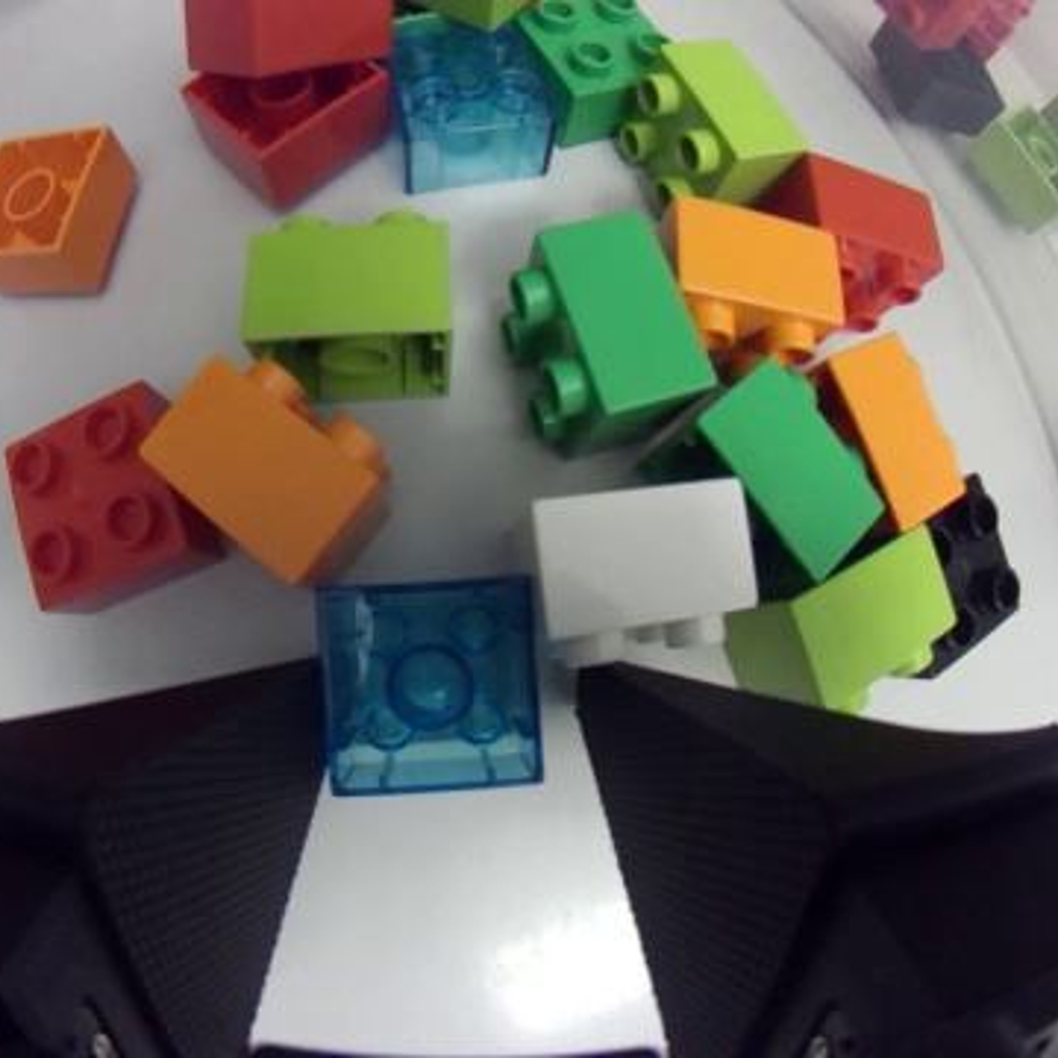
If you pan a magnifier upward starting at the photo's bottom edge, which of the lime green brick located at (351, 280) or the blue brick located at (427, 645) does it pass over first?
the blue brick
Would tapping the lime green brick located at (351, 280) from the right move it closer to the middle of the image?
no
Scanning this photo from top to bottom, which of the blue brick located at (427, 645) or the lime green brick located at (351, 280) do you reach last?
the blue brick
Which side edge, right or left, would the lime green brick located at (351, 280) leave the frame through if it took the shortest horizontal path out?
left
